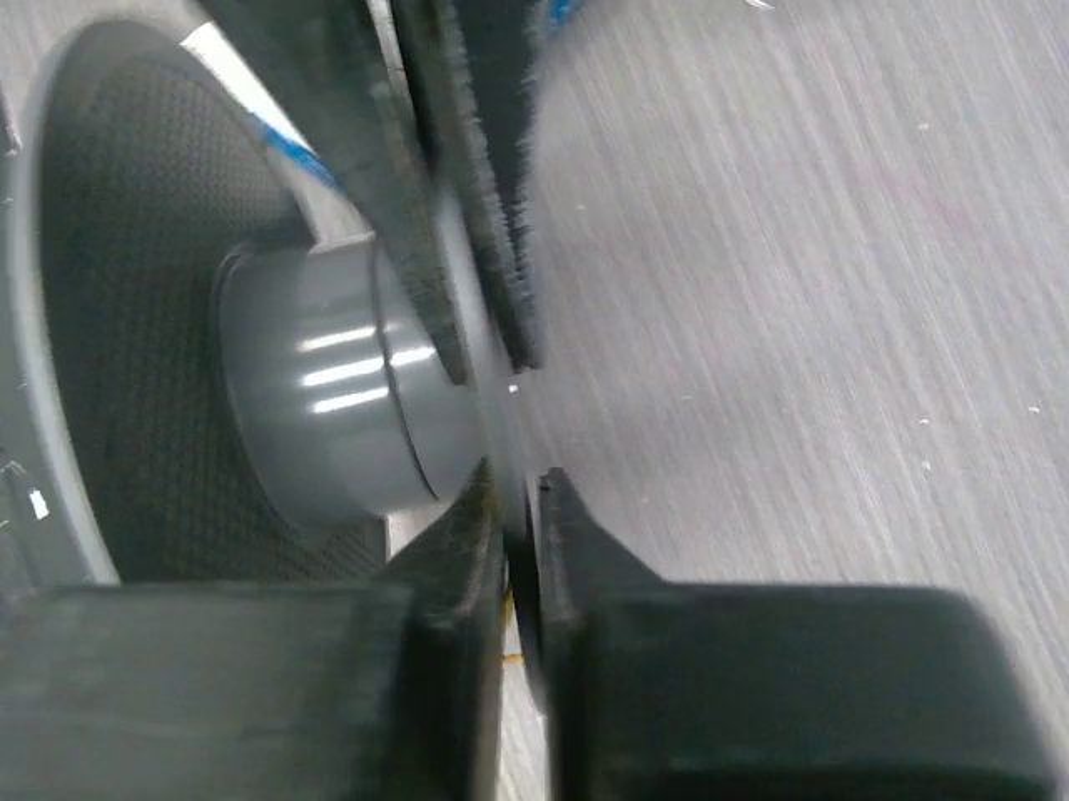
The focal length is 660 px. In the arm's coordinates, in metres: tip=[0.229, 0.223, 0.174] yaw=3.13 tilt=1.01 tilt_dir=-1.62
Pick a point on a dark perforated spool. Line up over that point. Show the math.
Dark perforated spool: pixel (157, 182)
Spot straight below the gripper: (509, 485)
Gap right in the image ≈ -0.080 m
Gap up in the image ≈ 0.061 m
Image right, in the arm's axes = (cos(yaw), sin(yaw)) = (cos(3.13), sin(3.13)) = (-1.000, 0.012)
Image up, in the arm's axes = (-sin(yaw), cos(yaw)) = (-0.012, -1.000)
Move = gap right · image right + gap up · image up = -0.080 · (-1.000, 0.012) + 0.061 · (-0.012, -1.000) = (0.079, -0.062) m
Goal = tip + move = (0.229, 0.223) + (0.079, -0.062) = (0.308, 0.161) m
Distance to move = √(0.079² + (-0.062)²) = 0.100 m
Already lined up (within 0.02 m)? 0.100 ≥ 0.02, so no
